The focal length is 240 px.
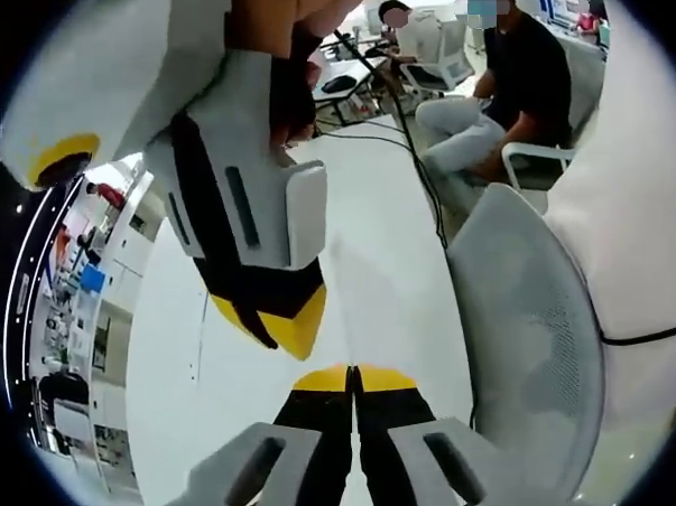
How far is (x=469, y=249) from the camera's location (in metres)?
0.31

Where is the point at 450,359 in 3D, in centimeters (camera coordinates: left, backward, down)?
(-15.9, -28.9, 15.4)

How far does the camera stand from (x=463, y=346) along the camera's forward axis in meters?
0.29

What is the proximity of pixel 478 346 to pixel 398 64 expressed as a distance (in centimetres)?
184.5

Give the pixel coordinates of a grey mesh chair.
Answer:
(534, 334)

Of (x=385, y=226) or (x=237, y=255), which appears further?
(x=385, y=226)

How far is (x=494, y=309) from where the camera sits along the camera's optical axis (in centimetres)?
26.1

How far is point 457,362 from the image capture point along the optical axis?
0.926ft

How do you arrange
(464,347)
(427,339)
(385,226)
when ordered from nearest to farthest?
(464,347) < (427,339) < (385,226)

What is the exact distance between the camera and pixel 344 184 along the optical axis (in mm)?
546

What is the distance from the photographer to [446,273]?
353 mm

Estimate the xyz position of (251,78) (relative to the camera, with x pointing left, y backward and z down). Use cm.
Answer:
(2.2, -4.4, -4.2)

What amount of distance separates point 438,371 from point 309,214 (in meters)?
0.32

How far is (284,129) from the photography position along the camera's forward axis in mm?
63

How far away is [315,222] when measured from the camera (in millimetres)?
77

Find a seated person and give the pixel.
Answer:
(511, 86)

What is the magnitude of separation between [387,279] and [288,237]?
33.9 cm

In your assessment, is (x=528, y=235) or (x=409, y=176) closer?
(x=528, y=235)

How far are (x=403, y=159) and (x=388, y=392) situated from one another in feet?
1.75
